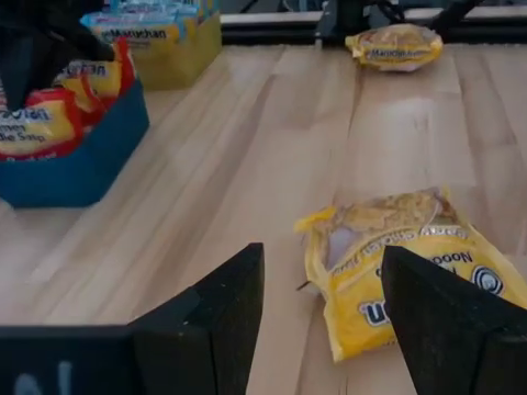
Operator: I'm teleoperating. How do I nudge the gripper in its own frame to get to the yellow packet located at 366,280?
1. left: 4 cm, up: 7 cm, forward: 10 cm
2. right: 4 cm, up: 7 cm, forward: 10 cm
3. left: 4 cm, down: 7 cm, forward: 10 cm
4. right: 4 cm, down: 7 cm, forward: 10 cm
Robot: 4
